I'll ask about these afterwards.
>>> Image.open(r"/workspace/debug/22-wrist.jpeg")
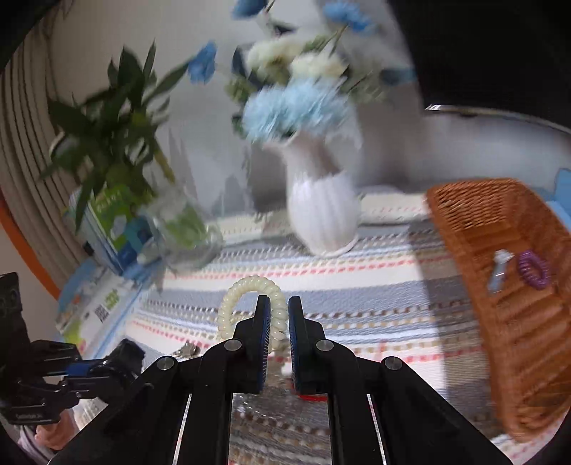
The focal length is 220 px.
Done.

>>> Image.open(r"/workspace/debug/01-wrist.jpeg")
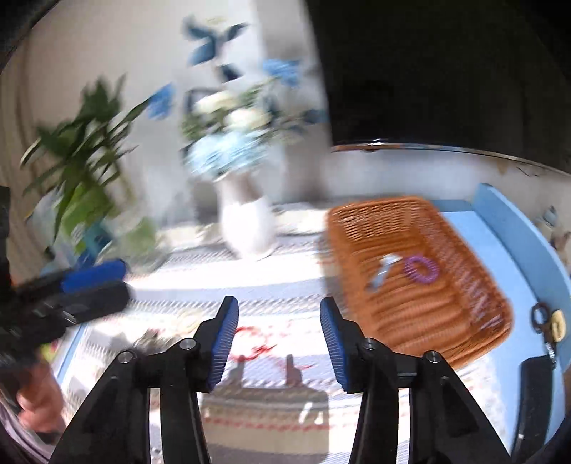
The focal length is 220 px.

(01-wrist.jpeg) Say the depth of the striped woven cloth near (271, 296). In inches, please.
12.7 inches

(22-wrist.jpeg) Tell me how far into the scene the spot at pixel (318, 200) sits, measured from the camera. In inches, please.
9.6 inches

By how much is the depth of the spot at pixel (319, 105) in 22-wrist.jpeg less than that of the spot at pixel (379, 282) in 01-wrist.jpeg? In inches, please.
3.9 inches

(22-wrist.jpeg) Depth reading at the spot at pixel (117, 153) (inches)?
9.6 inches

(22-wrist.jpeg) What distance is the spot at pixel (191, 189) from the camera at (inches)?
20.3 inches

